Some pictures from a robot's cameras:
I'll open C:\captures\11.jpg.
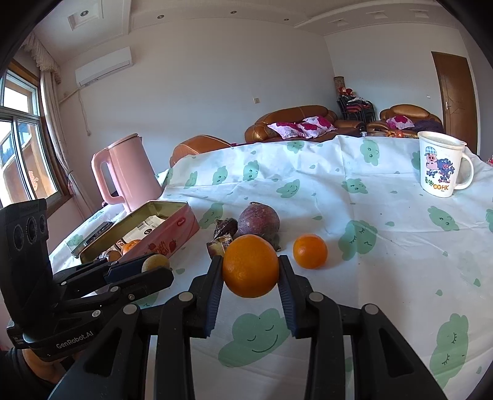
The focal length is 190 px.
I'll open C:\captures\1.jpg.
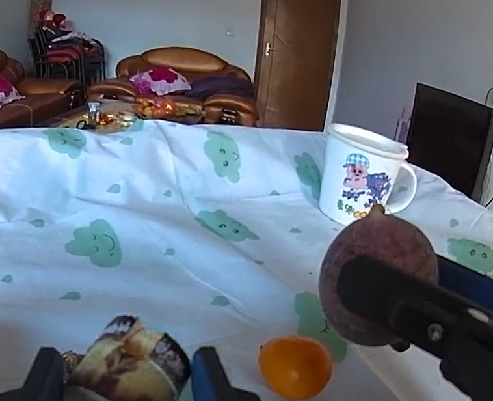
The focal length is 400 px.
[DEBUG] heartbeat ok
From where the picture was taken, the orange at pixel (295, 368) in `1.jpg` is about 8 inches away.
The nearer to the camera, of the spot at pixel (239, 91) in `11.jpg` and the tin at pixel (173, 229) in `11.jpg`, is the tin at pixel (173, 229) in `11.jpg`.
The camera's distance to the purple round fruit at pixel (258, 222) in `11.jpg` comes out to 8 inches.
